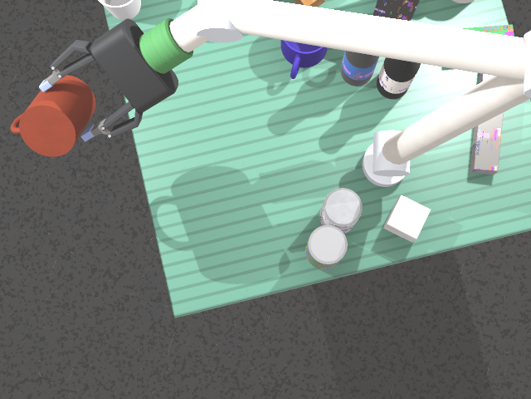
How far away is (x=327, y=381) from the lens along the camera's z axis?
2.339 metres

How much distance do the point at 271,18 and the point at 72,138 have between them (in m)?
0.351

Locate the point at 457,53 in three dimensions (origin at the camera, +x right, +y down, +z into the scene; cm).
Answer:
(22.7, -17.2, 113.0)

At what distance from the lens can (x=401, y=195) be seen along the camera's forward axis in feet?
5.494

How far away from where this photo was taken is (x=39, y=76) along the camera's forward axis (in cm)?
245.9

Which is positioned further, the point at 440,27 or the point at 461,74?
the point at 461,74

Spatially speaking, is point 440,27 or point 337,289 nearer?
point 440,27

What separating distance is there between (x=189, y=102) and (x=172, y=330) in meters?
0.786

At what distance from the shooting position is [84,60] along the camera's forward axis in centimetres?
135.4

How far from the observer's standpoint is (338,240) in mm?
1598

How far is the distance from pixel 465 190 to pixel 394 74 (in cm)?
26.8

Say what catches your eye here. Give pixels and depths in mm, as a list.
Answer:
- can (326,247): 1597 mm
- cube (406,219): 1668 mm

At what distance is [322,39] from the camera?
1.214 metres

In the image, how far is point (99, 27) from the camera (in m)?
2.478

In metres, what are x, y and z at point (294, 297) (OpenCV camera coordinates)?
(0.073, 0.242, 2.371)

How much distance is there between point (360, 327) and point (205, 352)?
0.387 m

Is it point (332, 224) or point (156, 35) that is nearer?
point (156, 35)

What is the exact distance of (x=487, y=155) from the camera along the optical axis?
1.708 m
